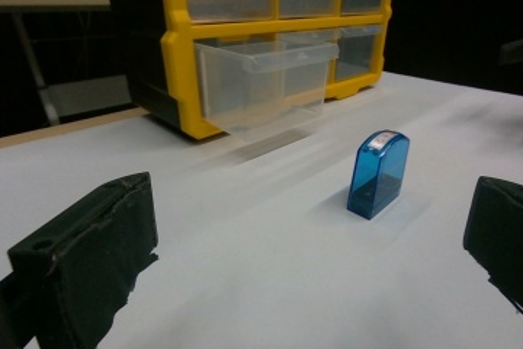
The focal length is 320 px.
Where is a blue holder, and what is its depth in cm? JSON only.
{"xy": [384, 149], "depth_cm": 22.0}
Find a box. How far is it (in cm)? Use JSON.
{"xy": [263, 77], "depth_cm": 27.6}
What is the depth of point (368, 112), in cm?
45.9
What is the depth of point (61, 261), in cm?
5.6
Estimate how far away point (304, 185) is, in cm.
28.3
